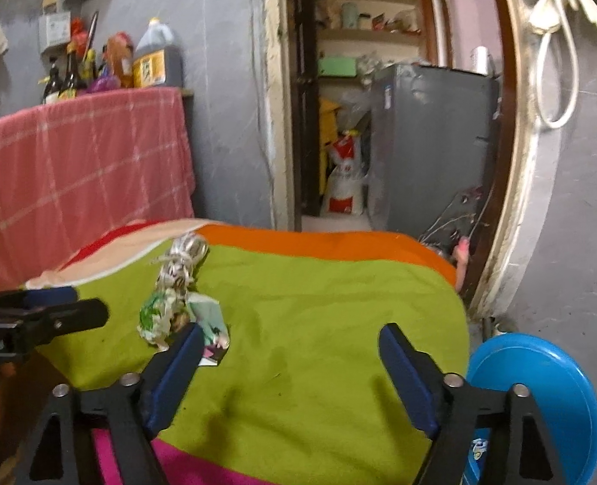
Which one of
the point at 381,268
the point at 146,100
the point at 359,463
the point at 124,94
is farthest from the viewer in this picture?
the point at 146,100

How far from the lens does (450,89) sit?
0.77 metres

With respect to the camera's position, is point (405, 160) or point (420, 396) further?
point (405, 160)

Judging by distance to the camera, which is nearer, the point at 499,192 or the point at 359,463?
the point at 359,463

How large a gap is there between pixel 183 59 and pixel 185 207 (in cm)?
42.5

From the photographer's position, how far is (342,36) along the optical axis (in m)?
1.44

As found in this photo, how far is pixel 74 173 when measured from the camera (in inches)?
11.58

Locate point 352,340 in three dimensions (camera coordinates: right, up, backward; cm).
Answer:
(3.7, -6.6, -16.9)

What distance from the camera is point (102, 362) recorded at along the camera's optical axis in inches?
5.83

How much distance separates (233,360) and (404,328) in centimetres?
12.2

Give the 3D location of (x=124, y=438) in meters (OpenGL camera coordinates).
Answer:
(-0.042, -0.048, -0.040)

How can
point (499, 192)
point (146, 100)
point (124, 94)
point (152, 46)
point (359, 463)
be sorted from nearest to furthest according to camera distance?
point (359, 463)
point (124, 94)
point (146, 100)
point (152, 46)
point (499, 192)

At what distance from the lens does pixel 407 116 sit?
0.86 meters

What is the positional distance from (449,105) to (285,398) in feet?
3.58

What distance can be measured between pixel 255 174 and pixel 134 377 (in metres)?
0.68

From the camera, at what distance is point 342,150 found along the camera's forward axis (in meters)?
1.48

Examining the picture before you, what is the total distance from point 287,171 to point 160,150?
344 millimetres

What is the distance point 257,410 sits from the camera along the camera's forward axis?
0.12 m

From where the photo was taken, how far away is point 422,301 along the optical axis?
0.20 metres

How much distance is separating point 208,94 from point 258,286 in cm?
60.1

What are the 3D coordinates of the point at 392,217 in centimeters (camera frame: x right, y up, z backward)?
(39.8, 10.6, -106.1)

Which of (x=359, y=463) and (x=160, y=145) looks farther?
(x=160, y=145)

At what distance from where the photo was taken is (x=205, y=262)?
0.896ft
